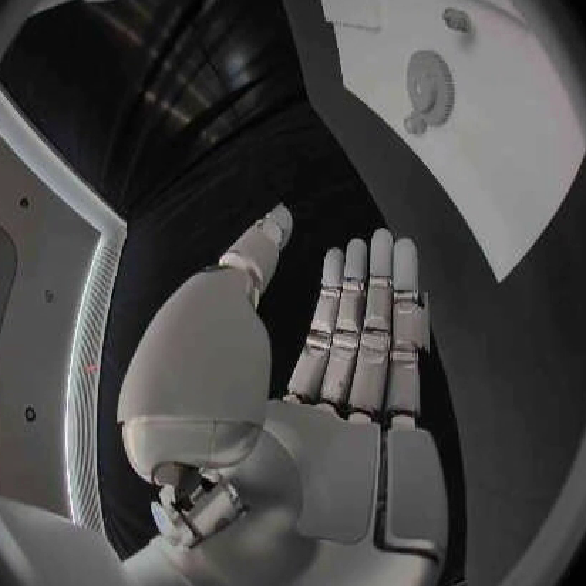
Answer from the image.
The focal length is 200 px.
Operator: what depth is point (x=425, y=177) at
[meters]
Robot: 0.194 meters
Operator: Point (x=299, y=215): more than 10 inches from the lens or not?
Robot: yes
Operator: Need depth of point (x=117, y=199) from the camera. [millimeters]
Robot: 1234 millimeters
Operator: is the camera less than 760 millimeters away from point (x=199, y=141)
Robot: no
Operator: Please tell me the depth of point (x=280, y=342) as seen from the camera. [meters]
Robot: 0.662 meters
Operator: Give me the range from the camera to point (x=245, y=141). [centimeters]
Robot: 112.6 centimeters
